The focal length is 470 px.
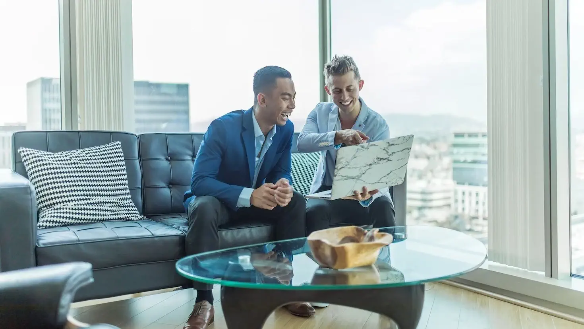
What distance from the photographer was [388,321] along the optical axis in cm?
181

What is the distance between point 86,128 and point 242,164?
1188 millimetres

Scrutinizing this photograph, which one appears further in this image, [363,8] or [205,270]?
[363,8]

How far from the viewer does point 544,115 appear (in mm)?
2182

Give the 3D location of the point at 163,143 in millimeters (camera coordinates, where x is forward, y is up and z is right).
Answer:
(2566, 112, -698)

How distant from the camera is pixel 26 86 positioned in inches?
110

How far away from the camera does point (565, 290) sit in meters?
2.07

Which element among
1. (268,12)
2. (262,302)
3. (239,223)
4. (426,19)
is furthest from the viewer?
(268,12)

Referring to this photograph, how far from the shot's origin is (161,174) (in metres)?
2.51

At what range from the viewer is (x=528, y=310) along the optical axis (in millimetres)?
2150

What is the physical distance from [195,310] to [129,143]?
3.35 ft

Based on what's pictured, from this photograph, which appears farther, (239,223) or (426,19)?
(426,19)

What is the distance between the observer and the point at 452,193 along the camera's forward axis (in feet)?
9.07

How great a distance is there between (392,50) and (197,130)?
1.44m

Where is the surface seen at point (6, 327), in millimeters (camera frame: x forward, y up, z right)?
(754, -260, -455)

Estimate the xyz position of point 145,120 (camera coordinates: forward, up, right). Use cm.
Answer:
(313, 29, -97)

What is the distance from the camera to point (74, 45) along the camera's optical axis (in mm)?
2828

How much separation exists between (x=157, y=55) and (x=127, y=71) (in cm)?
29

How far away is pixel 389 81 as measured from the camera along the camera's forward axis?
3152 millimetres

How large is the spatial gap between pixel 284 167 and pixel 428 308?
37.3 inches

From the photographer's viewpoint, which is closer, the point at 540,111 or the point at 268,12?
the point at 540,111

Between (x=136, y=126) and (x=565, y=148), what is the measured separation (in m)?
2.46

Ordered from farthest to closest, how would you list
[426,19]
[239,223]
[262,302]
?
1. [426,19]
2. [239,223]
3. [262,302]
